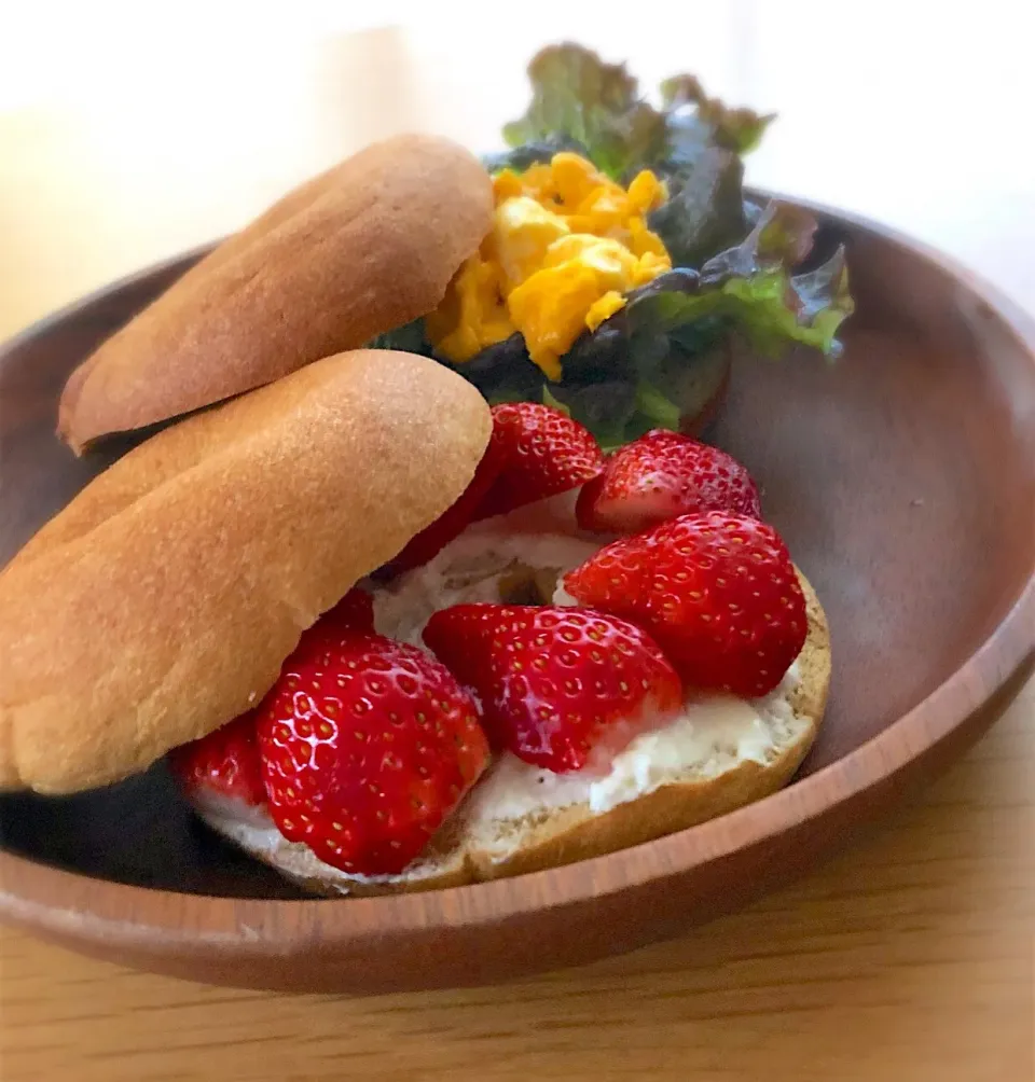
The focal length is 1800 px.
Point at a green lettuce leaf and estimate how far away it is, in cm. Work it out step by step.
Pixel: (695, 235)
Edges: (623, 66), (679, 424)
Size in the image = √((679 − 623)² + (424 − 66)²) = 362 px
Actual size ≈ 7.1 cm
Distance from the camera = focal length × actual size / size in the image = 1800 × 7.1 / 362 = 35.3 cm
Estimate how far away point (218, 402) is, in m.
0.308
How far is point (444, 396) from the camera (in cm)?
28.2
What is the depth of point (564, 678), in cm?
26.4
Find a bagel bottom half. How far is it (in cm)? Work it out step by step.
Pixel: (580, 827)
Edges: (290, 878), (818, 723)
Size in the image = √((818 − 290)² + (878 − 723)²) = 550 px
Actual size ≈ 8.1 cm
Distance from the camera = focal length × actual size / size in the image = 1800 × 8.1 / 550 = 26.5 cm
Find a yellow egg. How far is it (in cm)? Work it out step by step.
Pixel: (551, 262)
Edges: (443, 355), (656, 176)
Size in the image = √((656 − 443)² + (355 − 176)²) = 278 px
Actual size ≈ 5.2 cm
Distance from the camera = focal length × actual size / size in the image = 1800 × 5.2 / 278 = 33.7 cm
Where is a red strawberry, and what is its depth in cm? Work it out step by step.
Pixel: (556, 678)
Edges: (425, 638), (674, 710)
Size in the image = √((674 − 425)² + (710 − 638)²) = 259 px
Actual size ≈ 3.8 cm
Distance from the camera = focal length × actual size / size in the image = 1800 × 3.8 / 259 = 26.4 cm
